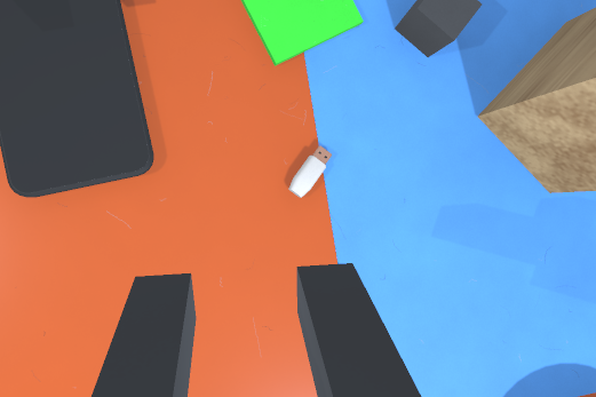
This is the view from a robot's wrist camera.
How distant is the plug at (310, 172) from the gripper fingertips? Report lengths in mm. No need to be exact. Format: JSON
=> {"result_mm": 125}
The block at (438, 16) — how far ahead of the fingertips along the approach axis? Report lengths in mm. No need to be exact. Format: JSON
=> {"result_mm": 137}
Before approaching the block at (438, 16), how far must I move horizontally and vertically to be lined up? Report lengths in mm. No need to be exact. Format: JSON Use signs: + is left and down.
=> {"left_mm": -99, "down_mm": -64}
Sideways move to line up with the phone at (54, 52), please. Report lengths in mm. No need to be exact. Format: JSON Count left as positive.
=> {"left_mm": 87}
